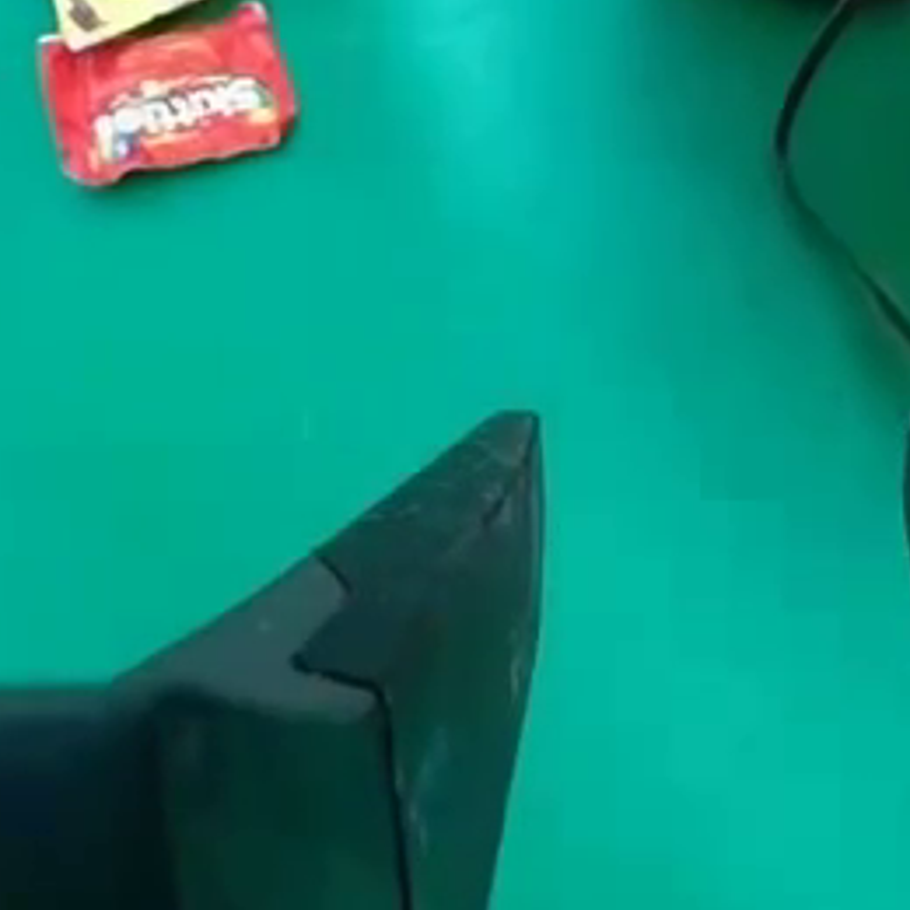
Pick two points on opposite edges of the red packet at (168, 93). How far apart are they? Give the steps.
Actual size: about 8.1 cm
Edge pixels: (53, 116), (286, 70)
Size in the image = sqrt((286 - 53)^2 + (116 - 70)^2) = 237 px
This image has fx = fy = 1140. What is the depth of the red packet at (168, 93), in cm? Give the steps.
Distance from the camera = focal length * actual size / size in the image = 1140 * 8.1 / 237 = 39.0 cm
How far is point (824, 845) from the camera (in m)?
0.264
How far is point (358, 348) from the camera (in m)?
0.345
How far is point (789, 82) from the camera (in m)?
0.404
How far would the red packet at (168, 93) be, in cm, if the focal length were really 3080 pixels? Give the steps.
Distance from the camera = focal length * actual size / size in the image = 3080 * 8.1 / 237 = 105.3 cm
